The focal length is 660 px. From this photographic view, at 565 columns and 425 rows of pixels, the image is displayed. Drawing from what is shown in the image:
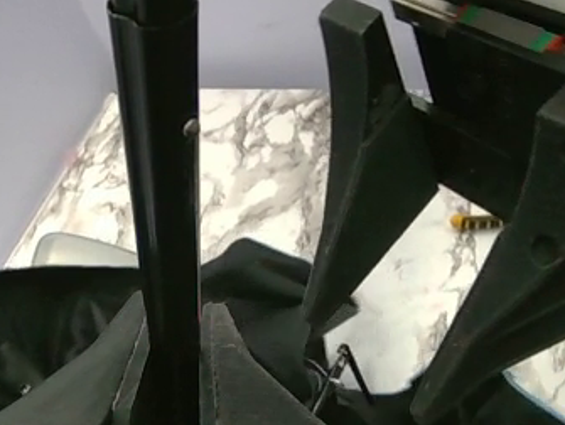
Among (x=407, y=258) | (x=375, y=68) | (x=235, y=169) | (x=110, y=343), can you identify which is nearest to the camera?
(x=110, y=343)

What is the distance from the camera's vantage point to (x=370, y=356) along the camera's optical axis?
1.936 ft

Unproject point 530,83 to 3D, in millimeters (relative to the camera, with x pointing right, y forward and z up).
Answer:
(66, 187, 34)

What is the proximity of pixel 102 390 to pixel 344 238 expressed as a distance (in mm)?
166

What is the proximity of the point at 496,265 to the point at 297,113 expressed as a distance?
0.64 metres

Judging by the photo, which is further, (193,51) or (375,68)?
(375,68)

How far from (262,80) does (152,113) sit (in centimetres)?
84.4

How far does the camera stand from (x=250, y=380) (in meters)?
0.10

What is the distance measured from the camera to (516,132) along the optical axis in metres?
0.21

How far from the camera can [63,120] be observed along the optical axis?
33.85 inches

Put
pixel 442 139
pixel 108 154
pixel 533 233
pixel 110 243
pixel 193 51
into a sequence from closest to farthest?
pixel 193 51 < pixel 533 233 < pixel 442 139 < pixel 110 243 < pixel 108 154

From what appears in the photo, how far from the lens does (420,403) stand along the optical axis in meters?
0.23

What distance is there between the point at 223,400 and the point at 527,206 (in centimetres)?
12.8

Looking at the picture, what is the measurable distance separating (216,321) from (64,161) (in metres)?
0.80

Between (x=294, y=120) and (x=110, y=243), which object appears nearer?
(x=110, y=243)

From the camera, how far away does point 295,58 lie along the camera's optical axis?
0.86 m

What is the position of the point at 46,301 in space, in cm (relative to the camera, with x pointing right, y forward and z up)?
(-14.3, 38.6, -5.4)

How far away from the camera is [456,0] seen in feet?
0.66

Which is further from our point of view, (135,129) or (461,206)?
(461,206)

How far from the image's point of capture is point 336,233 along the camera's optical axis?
244mm

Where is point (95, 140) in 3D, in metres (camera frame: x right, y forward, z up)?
(-0.256, 0.884, 0.098)

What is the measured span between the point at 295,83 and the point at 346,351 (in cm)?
42.6

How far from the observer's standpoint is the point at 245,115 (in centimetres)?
84.3
